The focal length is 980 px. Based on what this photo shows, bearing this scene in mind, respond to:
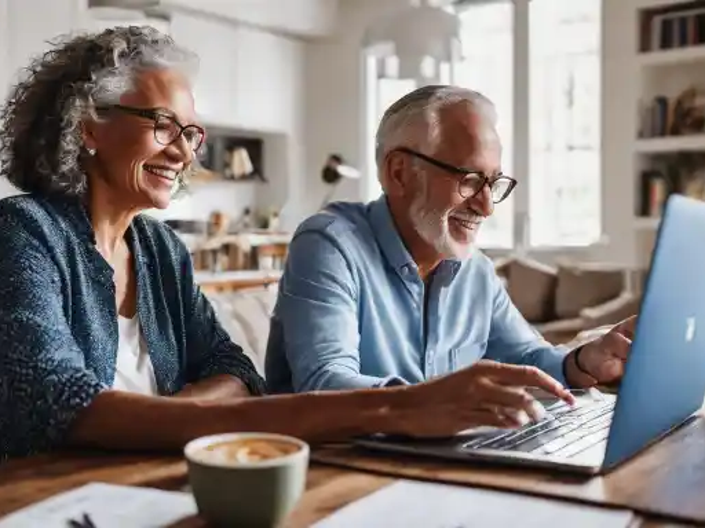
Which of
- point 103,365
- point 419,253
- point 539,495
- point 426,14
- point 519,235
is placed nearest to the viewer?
point 539,495

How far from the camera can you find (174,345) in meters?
1.58

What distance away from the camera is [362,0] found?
6.89m

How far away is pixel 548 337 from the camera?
4833 mm

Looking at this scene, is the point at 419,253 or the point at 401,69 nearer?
the point at 419,253

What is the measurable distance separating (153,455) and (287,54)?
19.8ft

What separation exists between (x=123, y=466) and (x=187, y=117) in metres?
0.75

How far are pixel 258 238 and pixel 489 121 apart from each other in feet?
15.4

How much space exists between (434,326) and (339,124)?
17.7 ft

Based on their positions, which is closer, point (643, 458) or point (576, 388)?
point (643, 458)

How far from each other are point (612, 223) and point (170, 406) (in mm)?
4937

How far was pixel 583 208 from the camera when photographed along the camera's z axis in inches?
235

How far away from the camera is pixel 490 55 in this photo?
6438 mm

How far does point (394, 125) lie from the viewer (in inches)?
67.6

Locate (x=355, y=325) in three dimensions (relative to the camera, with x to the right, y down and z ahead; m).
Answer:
(0.01, 0.09, 1.50)

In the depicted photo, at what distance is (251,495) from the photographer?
75 centimetres

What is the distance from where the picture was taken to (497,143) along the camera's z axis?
5.59 feet

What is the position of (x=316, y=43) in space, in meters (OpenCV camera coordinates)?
(-0.26, -1.60, 7.09)

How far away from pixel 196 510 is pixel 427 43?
2.98 m

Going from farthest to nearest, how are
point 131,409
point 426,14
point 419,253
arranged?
point 426,14 > point 419,253 > point 131,409

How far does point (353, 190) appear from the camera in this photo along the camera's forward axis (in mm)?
6955

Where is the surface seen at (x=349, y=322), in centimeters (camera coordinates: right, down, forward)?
(-1, 9, 148)

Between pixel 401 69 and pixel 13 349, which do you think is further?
pixel 401 69
